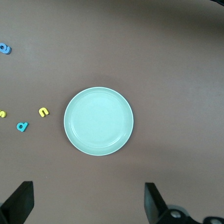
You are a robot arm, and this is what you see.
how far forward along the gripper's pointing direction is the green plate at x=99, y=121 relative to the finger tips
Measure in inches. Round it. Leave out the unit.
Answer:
16
